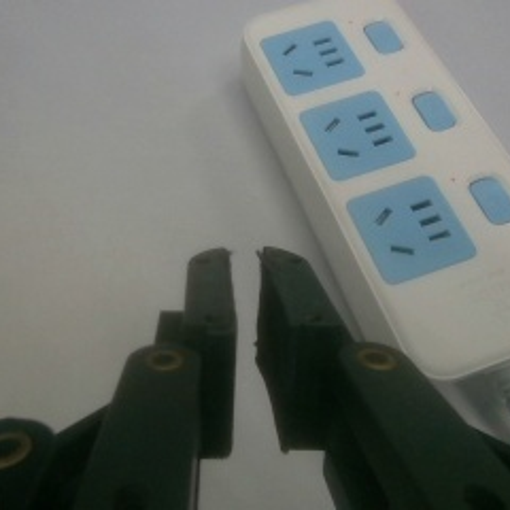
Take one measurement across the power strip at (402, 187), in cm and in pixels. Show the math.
Real size ≈ 7.6 cm
Opposite edges: (321, 246), (487, 127)
Size in pixels = √((487 - 321)² + (246 - 127)²) = 204 px
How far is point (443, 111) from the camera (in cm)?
17.7
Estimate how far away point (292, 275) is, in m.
0.091
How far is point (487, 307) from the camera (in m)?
0.147
